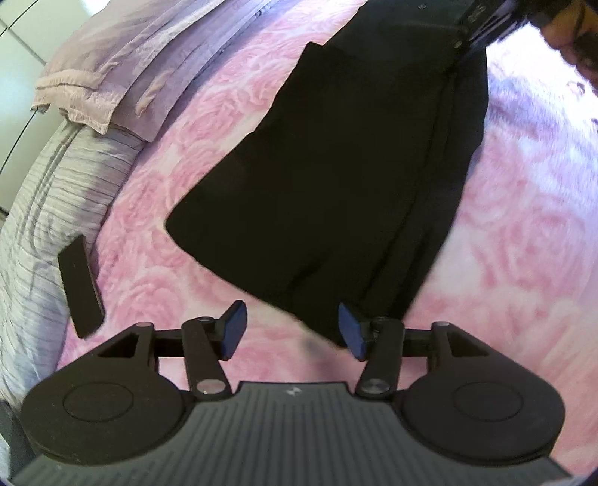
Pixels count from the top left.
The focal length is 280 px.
> Between point (142, 331) and point (530, 219), which is further from where the shot was taken?
point (530, 219)
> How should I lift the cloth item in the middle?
Pinch a loose edge or fold and lift it gently, taking care not to grab the bedspread underneath.
> Tell me the distance from the viewpoint to the black phone at pixel (80, 280). I need it in mm.
368 mm
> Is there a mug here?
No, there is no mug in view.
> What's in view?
A black garment and a black phone-like slab lie on a pink rose-patterned bedspread, with mauve pillows and a pale quilted item beside them, a gripper in front, and part of a hand with a dark device at the top right.
